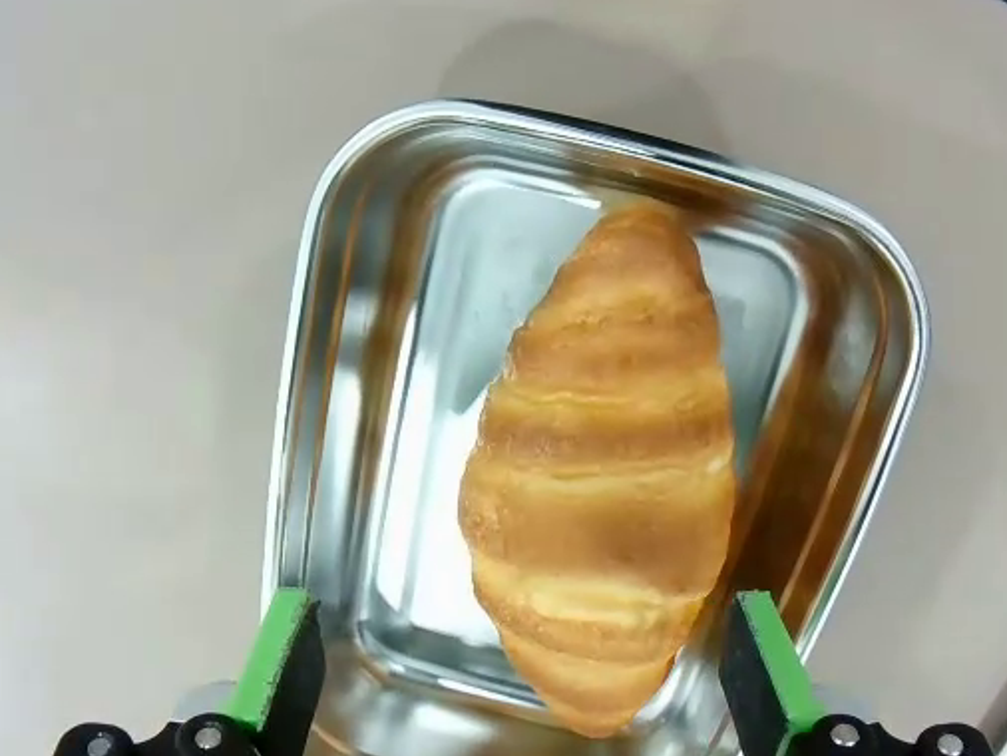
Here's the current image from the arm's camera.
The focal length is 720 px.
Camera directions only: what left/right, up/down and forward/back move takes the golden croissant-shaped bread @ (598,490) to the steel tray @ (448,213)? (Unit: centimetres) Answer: 3.6 to the left / 6.8 up / 2.9 forward
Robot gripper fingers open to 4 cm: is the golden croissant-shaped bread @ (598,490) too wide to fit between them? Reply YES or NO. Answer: YES
